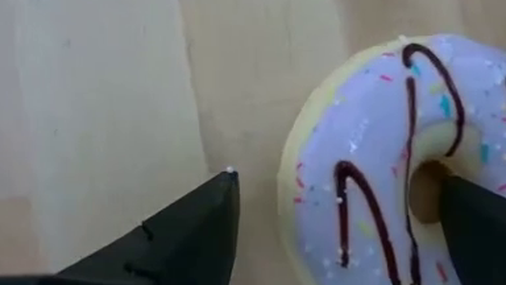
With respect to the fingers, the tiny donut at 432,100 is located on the right.
